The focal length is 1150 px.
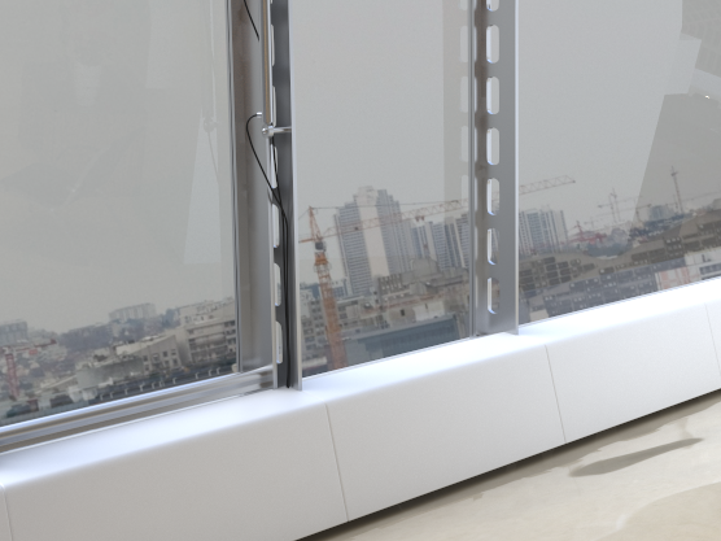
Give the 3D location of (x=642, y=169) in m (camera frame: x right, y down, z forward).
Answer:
(1.93, -0.69, 7.71)

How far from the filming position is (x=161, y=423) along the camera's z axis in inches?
211

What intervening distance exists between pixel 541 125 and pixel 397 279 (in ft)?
4.67

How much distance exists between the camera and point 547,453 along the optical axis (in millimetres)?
6674

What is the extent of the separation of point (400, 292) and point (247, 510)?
1702 millimetres

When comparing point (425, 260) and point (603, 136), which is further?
point (603, 136)

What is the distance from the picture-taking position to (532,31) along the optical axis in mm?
6876

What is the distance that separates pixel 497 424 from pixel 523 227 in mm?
1395

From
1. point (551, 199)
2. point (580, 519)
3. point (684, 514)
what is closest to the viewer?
point (684, 514)

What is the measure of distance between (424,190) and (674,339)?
1.99 m

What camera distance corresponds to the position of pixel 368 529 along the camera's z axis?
18.3ft

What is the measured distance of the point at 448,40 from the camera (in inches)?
255

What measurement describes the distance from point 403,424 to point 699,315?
2.56m

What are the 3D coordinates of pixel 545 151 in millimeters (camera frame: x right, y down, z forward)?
(1153, -744, 7091)

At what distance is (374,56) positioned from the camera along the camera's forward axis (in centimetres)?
617

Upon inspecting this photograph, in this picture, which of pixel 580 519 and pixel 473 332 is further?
pixel 473 332

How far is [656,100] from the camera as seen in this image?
7.71 metres

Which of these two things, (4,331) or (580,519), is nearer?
(580,519)

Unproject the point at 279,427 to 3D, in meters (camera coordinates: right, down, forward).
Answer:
(-0.37, 0.72, 5.46)

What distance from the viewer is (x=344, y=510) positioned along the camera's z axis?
18.4ft

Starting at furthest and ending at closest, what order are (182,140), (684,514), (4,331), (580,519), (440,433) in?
(440,433), (182,140), (4,331), (580,519), (684,514)

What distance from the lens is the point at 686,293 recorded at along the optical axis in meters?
7.66

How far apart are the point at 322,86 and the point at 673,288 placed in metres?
3.33
